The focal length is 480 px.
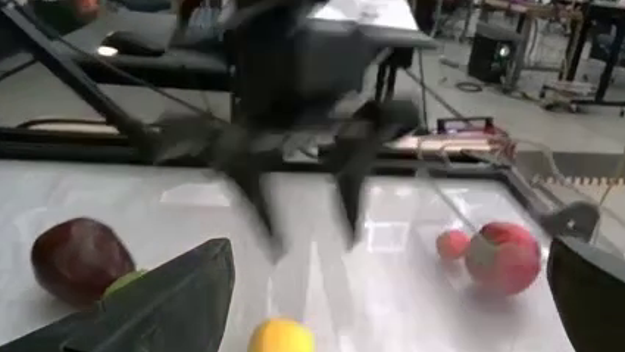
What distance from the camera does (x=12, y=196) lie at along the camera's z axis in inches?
23.07

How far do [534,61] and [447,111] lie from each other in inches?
64.59

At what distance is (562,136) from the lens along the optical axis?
11.246 ft

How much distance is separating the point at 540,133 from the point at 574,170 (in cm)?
68.8

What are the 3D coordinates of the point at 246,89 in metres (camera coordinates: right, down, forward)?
(-0.043, -0.057, 0.317)

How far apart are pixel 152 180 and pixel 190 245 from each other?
6.80 inches

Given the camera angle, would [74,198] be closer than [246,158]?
No

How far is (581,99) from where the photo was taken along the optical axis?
4101 mm

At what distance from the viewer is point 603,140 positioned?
3.422 metres

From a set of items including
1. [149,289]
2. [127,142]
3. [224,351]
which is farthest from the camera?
[127,142]

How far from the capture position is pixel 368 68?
28.7 centimetres

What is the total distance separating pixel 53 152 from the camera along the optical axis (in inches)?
26.83

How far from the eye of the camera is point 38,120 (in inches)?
30.04

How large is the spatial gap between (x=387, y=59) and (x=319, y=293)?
71.6cm

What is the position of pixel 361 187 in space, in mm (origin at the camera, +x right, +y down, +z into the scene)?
(35, 9, 341)

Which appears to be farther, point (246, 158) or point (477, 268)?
point (477, 268)

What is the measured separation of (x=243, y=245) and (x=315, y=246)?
79 millimetres

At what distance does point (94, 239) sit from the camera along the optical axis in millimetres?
408

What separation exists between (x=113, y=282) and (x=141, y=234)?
132 mm

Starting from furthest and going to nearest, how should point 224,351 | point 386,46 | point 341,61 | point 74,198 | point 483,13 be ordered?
point 483,13 → point 386,46 → point 74,198 → point 224,351 → point 341,61

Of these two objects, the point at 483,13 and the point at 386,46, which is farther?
the point at 483,13

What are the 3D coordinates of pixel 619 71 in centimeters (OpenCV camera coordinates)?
(310.0, -105.5, 458.7)

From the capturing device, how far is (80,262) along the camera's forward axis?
0.394 metres
